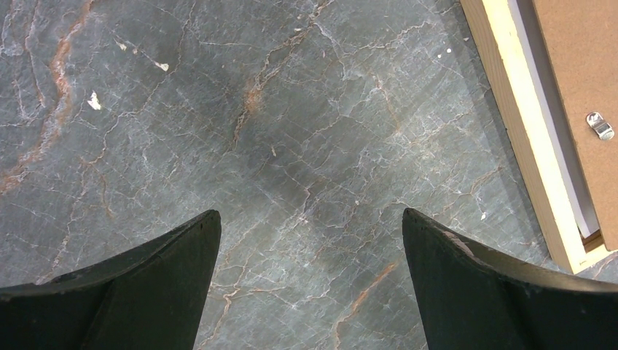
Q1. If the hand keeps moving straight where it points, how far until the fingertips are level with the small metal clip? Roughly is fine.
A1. Approx. 80 millimetres.

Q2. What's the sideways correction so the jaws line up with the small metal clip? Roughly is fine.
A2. 194 millimetres to the right or so.

